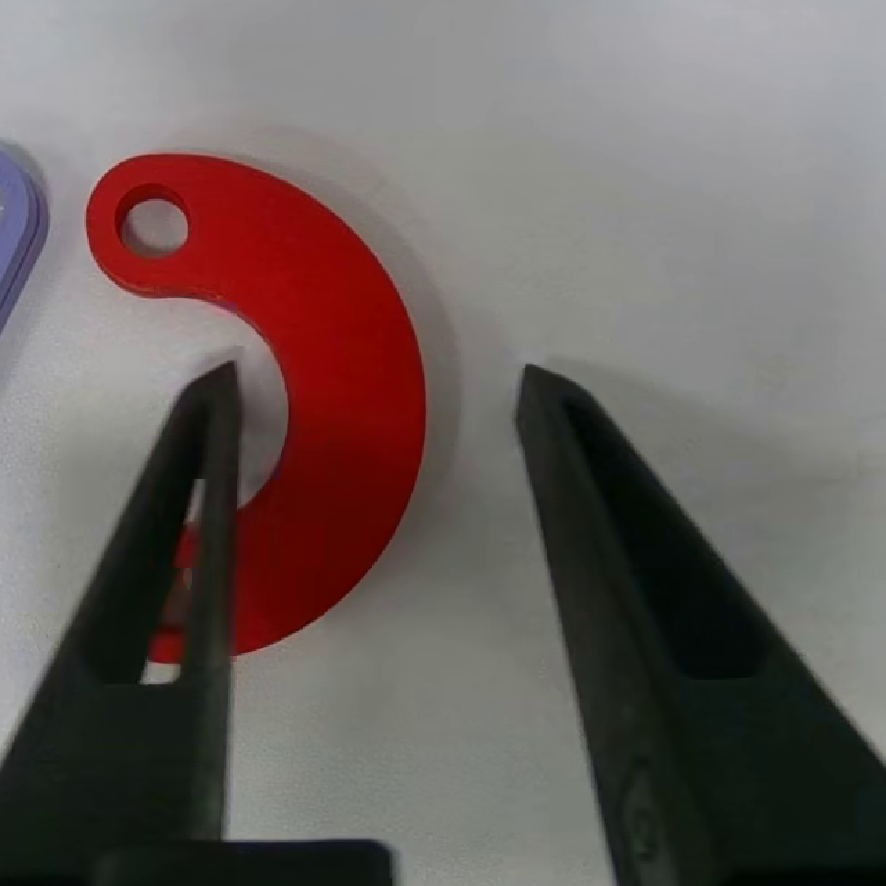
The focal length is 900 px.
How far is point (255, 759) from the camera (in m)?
0.130
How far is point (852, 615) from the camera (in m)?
0.129
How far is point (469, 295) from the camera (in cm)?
13.1
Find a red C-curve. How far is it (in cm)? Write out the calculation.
Location: (273, 260)
Edges: (204, 157), (357, 582)
Size in the image = √((357 - 204)² + (582 - 157)²) = 452 px
Real size ≈ 6.1 cm
Distance = focal length · real size / size in the image = 900 · 6.1 / 452 = 12.1 cm
